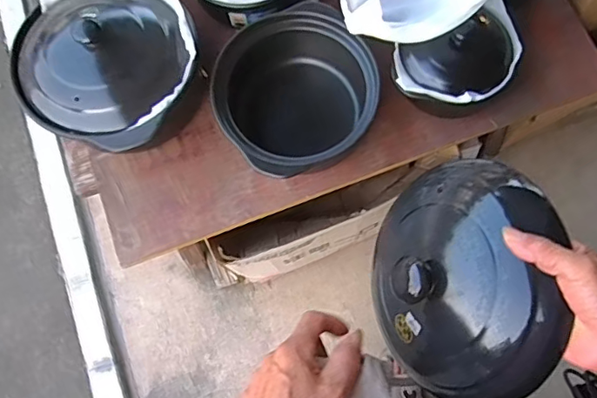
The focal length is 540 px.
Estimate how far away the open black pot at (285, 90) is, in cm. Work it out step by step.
Edge pixels: (294, 5), (293, 177)
True size ≈ 28.0 cm
Size in the image = √((294 - 293)² + (177 - 5)²) = 172 px
Distance = focal length · true size / size in the image = 540 · 28.0 / 172 = 87.9 cm
